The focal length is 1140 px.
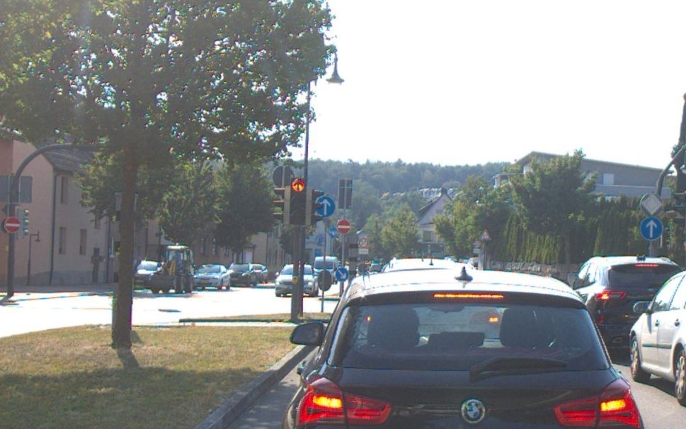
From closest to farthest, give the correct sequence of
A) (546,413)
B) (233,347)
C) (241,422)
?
(546,413) < (241,422) < (233,347)

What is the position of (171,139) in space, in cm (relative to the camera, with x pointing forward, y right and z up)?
(1675, -247, 102)

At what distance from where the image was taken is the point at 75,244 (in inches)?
2581

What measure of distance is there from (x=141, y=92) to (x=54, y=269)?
49.0 metres

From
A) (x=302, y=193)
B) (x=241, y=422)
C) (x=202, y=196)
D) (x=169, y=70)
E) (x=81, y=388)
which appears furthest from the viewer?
(x=202, y=196)

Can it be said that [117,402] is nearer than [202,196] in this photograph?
Yes

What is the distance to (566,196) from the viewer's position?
200ft

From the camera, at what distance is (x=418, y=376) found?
4.85 m

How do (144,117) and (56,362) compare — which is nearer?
(56,362)

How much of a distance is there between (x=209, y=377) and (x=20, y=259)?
167 feet

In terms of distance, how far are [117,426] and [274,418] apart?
2.16 metres

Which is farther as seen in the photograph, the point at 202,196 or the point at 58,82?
the point at 202,196

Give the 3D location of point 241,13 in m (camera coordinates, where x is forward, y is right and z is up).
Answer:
(16.02, -1.40, 2.65)

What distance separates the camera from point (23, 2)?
6453 mm

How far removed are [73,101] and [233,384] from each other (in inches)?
249

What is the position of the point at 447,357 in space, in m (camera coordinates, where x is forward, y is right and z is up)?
(5.04, 0.46, -0.61)

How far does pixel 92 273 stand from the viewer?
6865 centimetres

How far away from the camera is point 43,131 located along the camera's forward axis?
52.6 feet

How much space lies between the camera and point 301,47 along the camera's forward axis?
55.3ft

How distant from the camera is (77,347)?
59.6 feet

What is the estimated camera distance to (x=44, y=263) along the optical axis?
203 ft

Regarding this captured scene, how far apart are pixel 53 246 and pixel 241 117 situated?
48175mm

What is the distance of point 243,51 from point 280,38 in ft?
5.80
